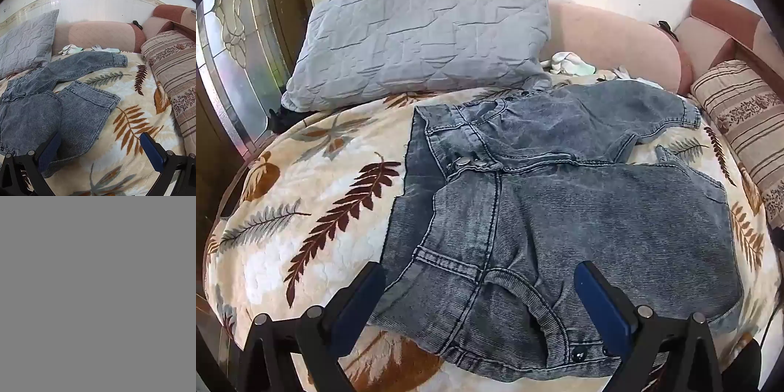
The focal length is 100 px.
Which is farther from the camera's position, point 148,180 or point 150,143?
point 148,180

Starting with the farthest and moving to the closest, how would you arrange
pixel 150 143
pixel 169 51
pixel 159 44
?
pixel 159 44, pixel 169 51, pixel 150 143

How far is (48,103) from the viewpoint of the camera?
208 mm

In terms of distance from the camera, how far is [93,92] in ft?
0.98

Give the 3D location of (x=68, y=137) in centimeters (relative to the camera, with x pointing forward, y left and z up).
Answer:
(19.7, 6.8, -8.9)

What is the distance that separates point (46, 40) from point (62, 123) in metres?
0.44

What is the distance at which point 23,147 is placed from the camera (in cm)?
15.9

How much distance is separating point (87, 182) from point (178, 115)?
0.30m

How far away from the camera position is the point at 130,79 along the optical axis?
0.36 m

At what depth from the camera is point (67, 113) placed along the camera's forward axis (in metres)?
0.24

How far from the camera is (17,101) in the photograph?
252 millimetres

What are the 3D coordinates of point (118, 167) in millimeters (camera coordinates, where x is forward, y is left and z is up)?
(160, -43, -145)

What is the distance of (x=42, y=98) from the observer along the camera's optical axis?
221 mm

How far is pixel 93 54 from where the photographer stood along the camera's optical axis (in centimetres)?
38.7

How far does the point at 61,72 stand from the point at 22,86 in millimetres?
184

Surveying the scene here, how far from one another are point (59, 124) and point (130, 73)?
334 mm

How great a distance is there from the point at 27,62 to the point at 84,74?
0.33 m

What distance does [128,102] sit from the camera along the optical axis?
0.28 m

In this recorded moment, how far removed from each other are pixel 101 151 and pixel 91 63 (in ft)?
1.08

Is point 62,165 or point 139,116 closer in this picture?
point 62,165

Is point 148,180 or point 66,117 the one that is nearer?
point 148,180

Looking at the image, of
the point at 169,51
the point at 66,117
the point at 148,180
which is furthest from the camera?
the point at 169,51

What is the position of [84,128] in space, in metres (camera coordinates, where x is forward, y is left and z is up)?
(0.216, 0.031, -0.071)
